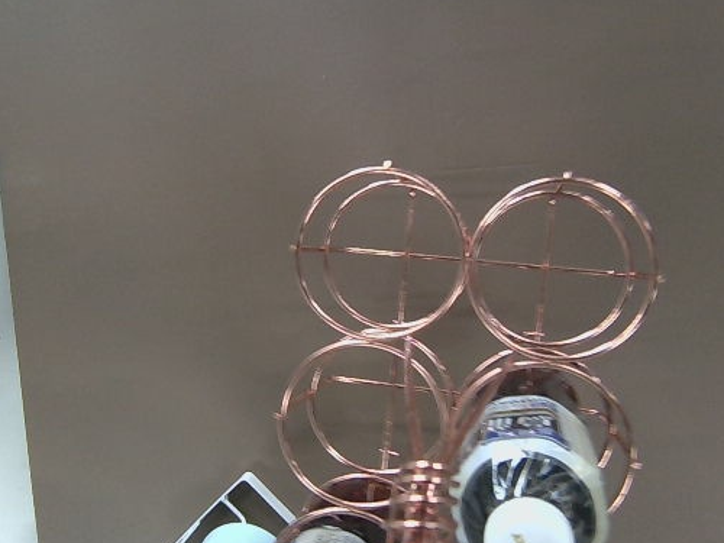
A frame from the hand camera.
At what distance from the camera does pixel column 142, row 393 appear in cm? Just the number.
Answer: 54.6
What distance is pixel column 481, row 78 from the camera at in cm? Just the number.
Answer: 51.1
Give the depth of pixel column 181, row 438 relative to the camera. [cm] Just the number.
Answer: 54.1
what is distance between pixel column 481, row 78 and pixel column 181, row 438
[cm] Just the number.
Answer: 36.7
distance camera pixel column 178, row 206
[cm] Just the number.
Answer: 54.3
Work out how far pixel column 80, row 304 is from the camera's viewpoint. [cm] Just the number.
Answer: 55.3
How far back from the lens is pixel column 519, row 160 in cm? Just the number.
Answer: 50.7
